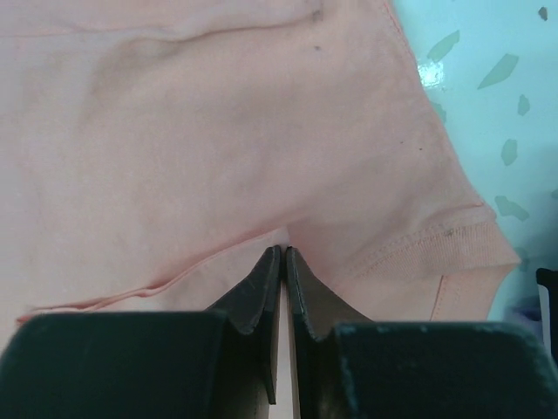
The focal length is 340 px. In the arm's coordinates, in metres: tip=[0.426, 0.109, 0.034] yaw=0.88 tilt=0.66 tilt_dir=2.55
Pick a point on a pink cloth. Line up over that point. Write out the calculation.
Pink cloth: pixel (185, 135)
Where the gripper would land: (286, 243)
Error right in the picture ≈ -0.048 m
Error up in the picture ≈ 0.051 m
Picture right, in the arm's axes = (cos(yaw), sin(yaw)) = (cos(0.88), sin(0.88)) = (0.637, 0.771)
Picture up, in the arm's axes = (-sin(yaw), cos(yaw)) = (-0.771, 0.637)
Move = error right · picture right + error up · picture up = -0.048 · (0.637, 0.771) + 0.051 · (-0.771, 0.637) = (-0.070, -0.005) m
Target = tip + move = (0.426, 0.109) + (-0.070, -0.005) = (0.356, 0.104) m
Length of the move = √((-0.070)² + (-0.005)²) = 0.070 m
Lined up before moving (within 0.02 m)? 0.070 ≥ 0.02, so no
